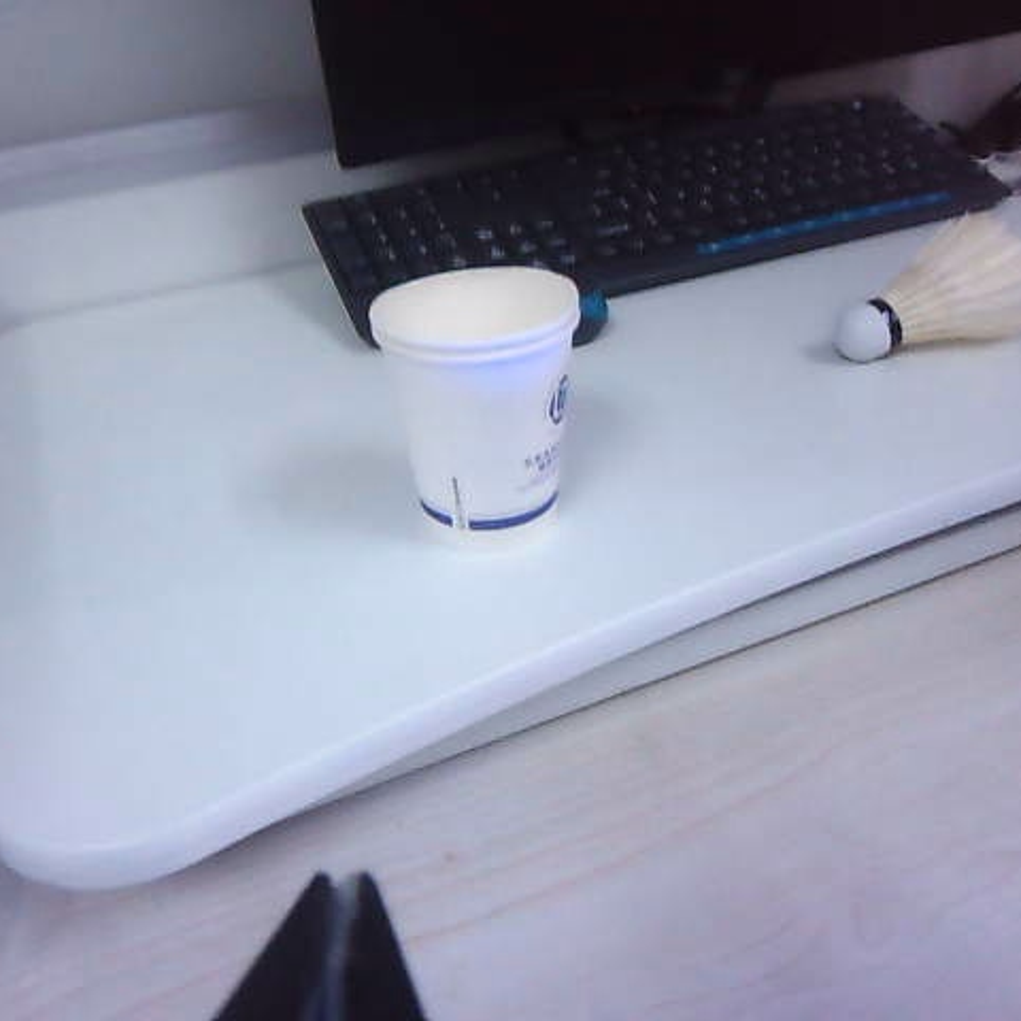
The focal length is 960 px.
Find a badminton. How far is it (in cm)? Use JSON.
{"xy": [945, 292], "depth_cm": 45.7}
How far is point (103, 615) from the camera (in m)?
0.359
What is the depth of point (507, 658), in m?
0.320
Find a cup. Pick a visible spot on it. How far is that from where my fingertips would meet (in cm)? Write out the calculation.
Where the fingertips would meet: at (346, 900), depth ≈ 9.5 cm
Cup: at (479, 405), depth ≈ 32.5 cm
Forward = object depth − fingertip depth = 32.5 − 9.5 = 23.0 cm
Right of the fingertips ≈ 2.2 cm
Down from the fingertips ≈ -7.4 cm
Distance = √(forward² + right² + down²) = √(23.0² + 2.2² + (-7.4)²) = 24.3 cm
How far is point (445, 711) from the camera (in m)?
0.309
